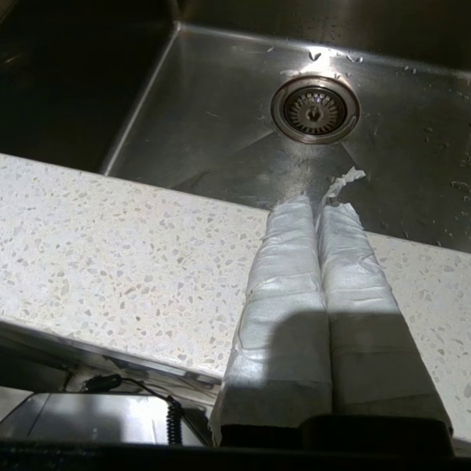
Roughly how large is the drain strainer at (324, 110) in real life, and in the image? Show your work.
True size ≈ 11.8 cm
Edges: (271, 110), (358, 110)
Size in pixels = 358 - 271 = 87 px
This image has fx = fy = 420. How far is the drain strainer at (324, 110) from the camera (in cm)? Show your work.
Distance = focal length · true size / size in pixels = 420 · 11.8 / 87 = 57.0 cm
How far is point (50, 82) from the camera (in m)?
0.408
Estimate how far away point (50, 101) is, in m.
0.413
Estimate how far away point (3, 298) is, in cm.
22.7
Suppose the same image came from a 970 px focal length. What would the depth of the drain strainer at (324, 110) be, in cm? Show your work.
Distance = focal length · true size / size in pixels = 970 · 11.8 / 87 = 131.6 cm
